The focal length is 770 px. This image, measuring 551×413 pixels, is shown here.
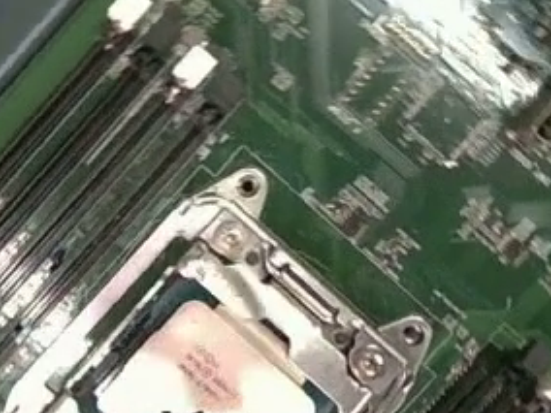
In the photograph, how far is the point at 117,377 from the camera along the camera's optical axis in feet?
0.629

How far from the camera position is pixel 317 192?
201 mm

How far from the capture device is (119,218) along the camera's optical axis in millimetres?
195

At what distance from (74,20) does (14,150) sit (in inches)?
1.45

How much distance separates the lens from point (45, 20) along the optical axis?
7.24 inches

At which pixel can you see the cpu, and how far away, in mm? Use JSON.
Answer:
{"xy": [194, 382], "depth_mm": 193}

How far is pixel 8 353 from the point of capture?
196 millimetres

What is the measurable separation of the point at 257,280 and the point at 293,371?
0.080ft

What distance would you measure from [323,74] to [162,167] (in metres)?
0.048

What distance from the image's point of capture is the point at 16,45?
180 millimetres

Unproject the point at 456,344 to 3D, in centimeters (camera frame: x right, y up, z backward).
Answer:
(4.6, -3.5, -20.7)

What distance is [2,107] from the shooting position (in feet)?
0.621

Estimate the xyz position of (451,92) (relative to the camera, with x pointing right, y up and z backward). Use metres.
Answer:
(0.044, 0.029, -0.202)

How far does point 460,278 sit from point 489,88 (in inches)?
1.93

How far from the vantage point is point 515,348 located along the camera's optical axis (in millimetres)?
207
